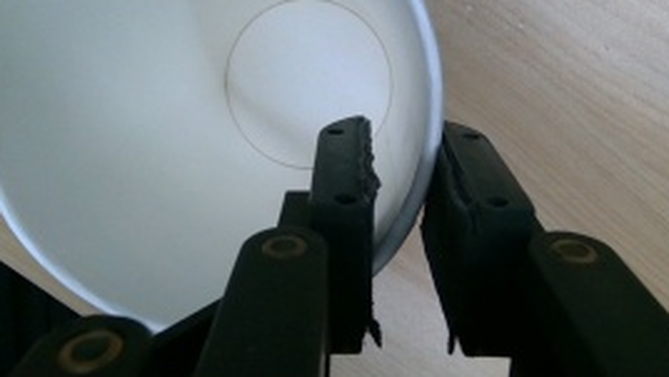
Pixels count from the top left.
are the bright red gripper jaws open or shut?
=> the jaws are open, but they're black, not bright red.
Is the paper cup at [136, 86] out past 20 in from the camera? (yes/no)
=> no
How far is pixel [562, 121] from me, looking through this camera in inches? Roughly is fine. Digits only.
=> 8
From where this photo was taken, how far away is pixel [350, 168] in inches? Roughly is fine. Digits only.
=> 3
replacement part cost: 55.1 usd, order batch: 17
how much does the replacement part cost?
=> 55.1 usd
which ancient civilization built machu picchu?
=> machu picchu was built by the inca in the 15th century, so it's not really ancient.
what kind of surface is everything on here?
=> it's a light brown surface with a wood grain.
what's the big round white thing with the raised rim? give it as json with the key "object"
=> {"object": "open round container, like a bowl or cup"}
